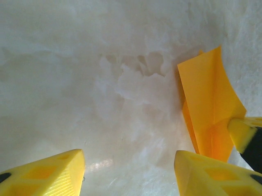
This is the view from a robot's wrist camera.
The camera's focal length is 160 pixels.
From the hand's current position, the paper at x=209, y=93 is to the right.
